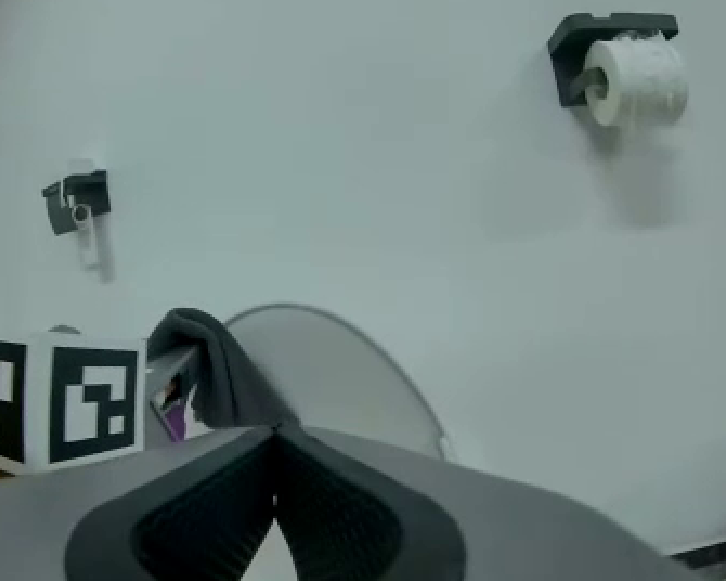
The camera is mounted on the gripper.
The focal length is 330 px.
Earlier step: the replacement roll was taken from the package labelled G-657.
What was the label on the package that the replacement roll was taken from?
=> G-657
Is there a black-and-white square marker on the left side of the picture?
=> Yes
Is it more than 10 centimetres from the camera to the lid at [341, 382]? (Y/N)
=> Y.
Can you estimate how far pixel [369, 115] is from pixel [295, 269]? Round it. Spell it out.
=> Twenty-eight centimetres.
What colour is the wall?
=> Pale grey-green
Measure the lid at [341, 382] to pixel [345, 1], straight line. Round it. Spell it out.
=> Fifty-six centimetres.
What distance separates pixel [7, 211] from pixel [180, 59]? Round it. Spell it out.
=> One hundred four centimetres.
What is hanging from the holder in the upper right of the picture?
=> A toilet paper roll
